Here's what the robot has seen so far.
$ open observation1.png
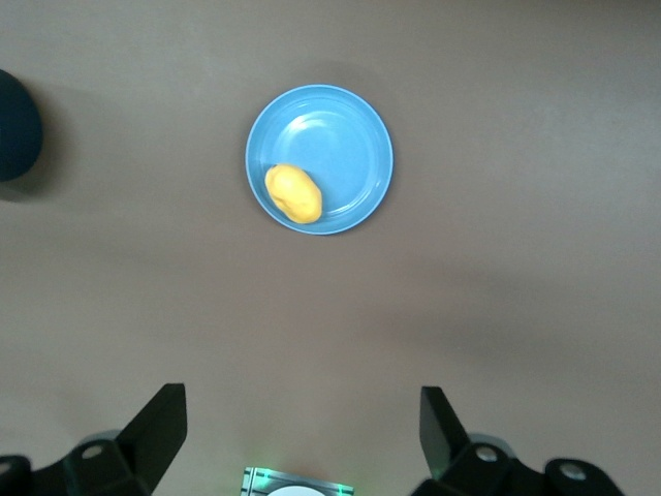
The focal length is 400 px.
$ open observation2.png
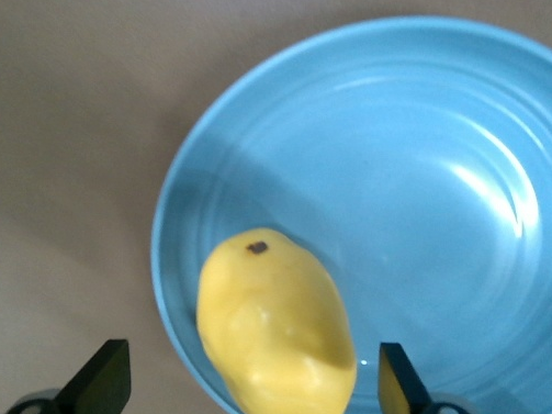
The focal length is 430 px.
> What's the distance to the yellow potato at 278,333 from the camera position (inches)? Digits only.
5.6
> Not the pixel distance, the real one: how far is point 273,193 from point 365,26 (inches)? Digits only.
3.0
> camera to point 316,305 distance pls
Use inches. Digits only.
5.9
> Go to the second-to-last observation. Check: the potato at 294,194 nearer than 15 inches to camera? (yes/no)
No
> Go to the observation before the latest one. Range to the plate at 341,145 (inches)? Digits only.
21.8
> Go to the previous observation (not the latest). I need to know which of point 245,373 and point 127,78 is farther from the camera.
point 245,373
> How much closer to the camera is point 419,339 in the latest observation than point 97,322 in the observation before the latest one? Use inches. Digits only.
17.2
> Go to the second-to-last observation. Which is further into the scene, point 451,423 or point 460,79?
point 460,79
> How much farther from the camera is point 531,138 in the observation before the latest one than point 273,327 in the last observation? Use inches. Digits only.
16.0
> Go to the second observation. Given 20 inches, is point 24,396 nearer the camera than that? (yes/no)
Yes
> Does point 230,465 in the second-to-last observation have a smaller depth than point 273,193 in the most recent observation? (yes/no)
No
